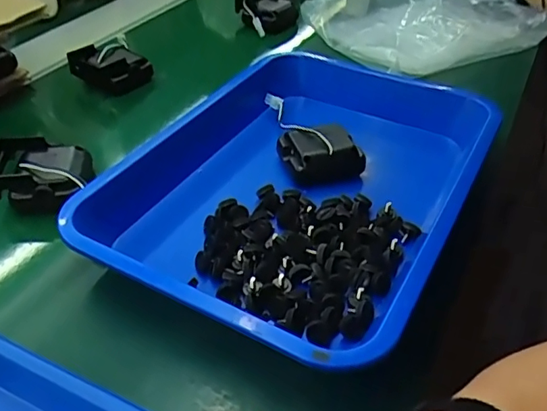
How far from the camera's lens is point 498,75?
727mm

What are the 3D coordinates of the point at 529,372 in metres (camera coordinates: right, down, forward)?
(0.140, 0.091, 0.289)

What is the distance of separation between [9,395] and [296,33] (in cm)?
66.7

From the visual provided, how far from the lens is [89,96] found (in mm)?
648

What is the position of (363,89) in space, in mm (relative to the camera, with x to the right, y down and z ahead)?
(100, -128, 586)

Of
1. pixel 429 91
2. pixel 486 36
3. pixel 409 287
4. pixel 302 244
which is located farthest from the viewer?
pixel 486 36

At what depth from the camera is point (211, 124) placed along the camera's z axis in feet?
1.948

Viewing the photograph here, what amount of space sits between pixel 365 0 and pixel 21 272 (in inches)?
25.71

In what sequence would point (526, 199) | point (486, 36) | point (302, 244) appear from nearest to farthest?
point (302, 244)
point (486, 36)
point (526, 199)

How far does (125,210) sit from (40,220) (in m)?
0.147

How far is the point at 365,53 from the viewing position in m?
0.696

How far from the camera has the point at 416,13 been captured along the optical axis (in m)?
0.812

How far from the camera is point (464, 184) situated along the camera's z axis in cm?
43.7

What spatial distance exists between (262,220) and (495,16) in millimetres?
553

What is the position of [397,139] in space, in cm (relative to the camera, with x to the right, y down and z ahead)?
(13.0, -6.9, 55.7)

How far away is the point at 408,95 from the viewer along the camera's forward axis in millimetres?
565

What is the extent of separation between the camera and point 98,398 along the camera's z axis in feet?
0.995

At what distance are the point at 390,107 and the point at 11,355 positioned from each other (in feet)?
1.413

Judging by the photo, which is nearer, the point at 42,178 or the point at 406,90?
the point at 42,178

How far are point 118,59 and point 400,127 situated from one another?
1.149ft

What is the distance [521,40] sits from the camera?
2.430ft

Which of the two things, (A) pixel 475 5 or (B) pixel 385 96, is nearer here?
(B) pixel 385 96

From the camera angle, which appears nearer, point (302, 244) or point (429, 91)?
point (302, 244)
